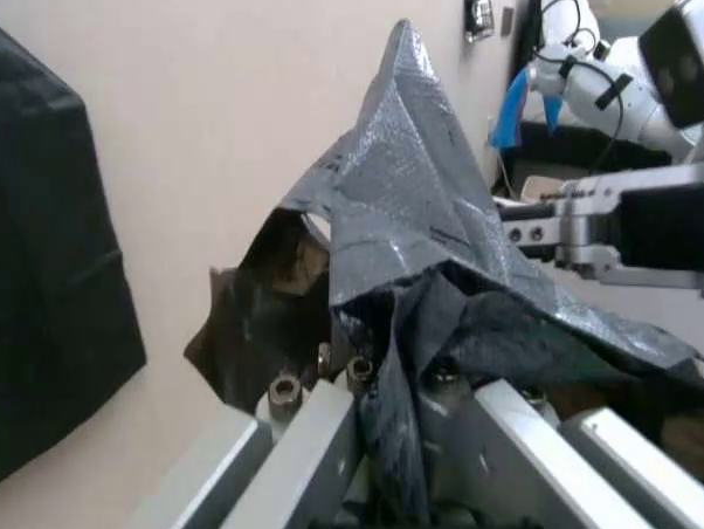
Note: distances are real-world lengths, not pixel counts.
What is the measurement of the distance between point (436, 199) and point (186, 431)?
1.881 ft

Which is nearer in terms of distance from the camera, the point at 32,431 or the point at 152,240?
the point at 32,431

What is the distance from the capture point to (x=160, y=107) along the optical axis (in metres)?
0.45

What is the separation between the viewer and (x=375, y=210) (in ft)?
0.35

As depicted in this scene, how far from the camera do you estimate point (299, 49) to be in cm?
64.1

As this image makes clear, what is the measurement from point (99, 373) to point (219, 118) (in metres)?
0.29

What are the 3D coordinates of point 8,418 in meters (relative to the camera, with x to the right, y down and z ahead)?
(-0.315, 0.106, 0.334)

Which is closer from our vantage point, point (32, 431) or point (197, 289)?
point (32, 431)

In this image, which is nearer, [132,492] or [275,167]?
[132,492]

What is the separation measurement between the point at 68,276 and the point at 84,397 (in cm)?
10.1

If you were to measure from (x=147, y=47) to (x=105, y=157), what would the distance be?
106 millimetres

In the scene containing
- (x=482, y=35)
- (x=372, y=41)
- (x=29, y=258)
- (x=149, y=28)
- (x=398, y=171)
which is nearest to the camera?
(x=398, y=171)

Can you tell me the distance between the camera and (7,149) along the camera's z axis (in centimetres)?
31.3

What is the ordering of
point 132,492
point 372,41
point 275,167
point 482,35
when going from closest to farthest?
point 132,492 → point 275,167 → point 372,41 → point 482,35

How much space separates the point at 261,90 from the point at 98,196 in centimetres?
27.6

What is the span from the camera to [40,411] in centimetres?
35.6

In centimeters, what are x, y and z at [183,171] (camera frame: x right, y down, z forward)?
(-22.1, -9.1, 48.9)

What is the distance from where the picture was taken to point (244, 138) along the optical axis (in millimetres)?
570

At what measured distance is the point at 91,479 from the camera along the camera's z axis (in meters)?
0.45

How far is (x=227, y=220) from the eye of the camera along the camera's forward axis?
22.32 inches

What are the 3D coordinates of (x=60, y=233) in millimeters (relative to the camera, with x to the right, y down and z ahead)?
(-282, -22, 356)

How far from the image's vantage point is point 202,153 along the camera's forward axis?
51.1 cm

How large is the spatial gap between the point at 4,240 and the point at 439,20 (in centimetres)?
114.5
